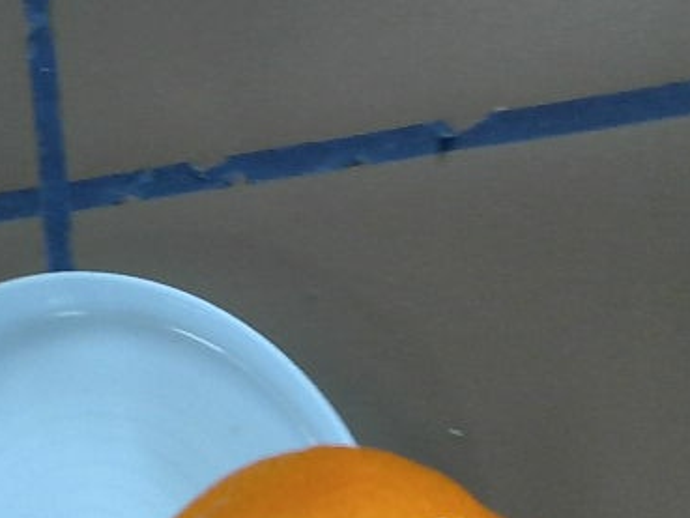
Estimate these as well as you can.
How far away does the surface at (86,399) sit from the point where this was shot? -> 26.4 cm
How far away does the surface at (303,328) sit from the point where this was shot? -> 26.1 cm
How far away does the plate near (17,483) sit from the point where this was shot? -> 26.5 cm
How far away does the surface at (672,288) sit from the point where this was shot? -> 25.1 cm
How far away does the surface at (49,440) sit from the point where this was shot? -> 26.5 cm
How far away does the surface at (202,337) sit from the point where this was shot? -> 25.2 cm
